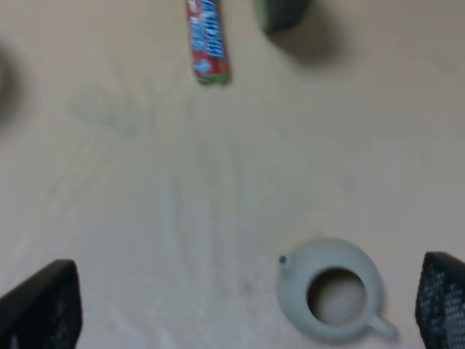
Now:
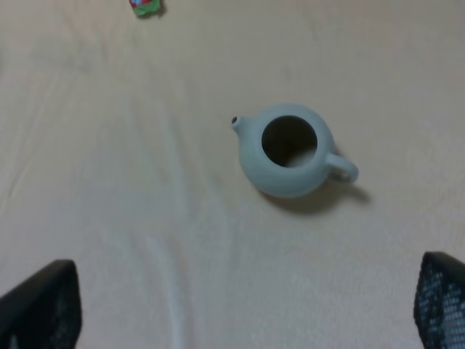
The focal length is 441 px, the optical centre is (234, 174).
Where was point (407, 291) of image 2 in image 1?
out of view
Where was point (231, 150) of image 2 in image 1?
[268, 257]
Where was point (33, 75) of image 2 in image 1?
[70, 128]
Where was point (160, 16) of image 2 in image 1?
[223, 85]
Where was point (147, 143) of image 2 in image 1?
[182, 232]
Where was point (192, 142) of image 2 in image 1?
[230, 240]
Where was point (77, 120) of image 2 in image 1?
[111, 190]
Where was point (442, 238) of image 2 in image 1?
out of view
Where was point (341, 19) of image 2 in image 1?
[423, 132]
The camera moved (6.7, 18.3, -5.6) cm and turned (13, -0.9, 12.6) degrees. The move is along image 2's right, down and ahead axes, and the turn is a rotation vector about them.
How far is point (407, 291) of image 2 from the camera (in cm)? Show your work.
In image 1: out of view, so can't triangulate
Depth by eye: about 41.2 cm
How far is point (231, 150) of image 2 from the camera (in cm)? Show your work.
In image 1: (268, 257)
Lens distortion: small
Without the rotation = (268, 257) rotated by (-13, 0.9, -12.6) degrees = (308, 355)
Disparity in y = 355 - 150 = 205 px
Pixels from centre = 355 - 174 = 181 px
Depth = (focal length * move down - pixels from centre * move ahead) / disparity = (441 * 18.3 - 181 * (-5.6)) / 205 = (8070.3 - (-1013.6)) / 205 = 9083.9 / 205 = 44.3 cm
